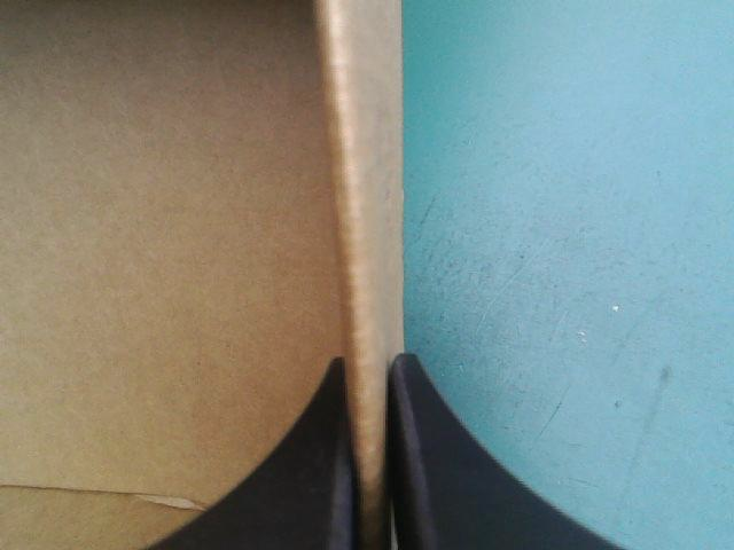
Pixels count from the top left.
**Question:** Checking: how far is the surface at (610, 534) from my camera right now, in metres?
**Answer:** 0.352 metres

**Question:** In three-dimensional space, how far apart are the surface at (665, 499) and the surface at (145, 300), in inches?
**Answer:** 13.1 inches

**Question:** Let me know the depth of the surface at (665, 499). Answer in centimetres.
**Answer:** 35.3 centimetres

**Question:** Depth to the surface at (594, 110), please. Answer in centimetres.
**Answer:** 44.2 centimetres

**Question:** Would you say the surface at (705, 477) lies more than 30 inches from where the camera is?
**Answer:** no

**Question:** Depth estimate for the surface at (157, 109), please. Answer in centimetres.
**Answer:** 18.1 centimetres

